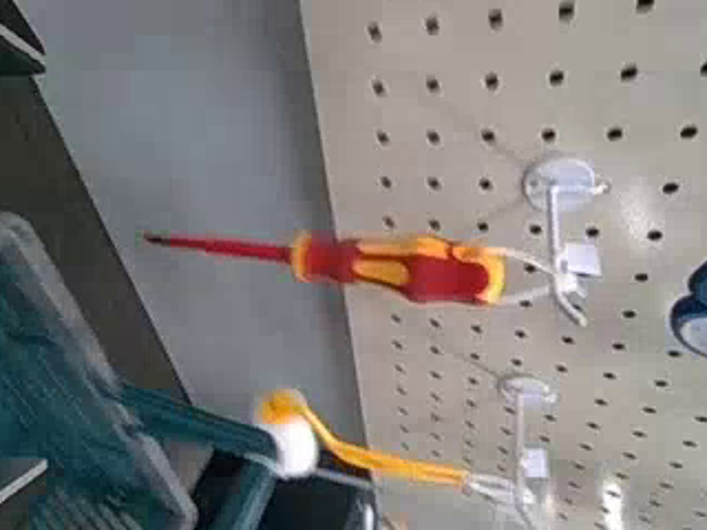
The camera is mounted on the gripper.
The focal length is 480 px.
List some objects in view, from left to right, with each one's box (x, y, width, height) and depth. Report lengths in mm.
1. white pegboard hook: [497, 375, 60, 155], 361 mm
2. white pegboard hook: [524, 157, 86, 170], 257 mm

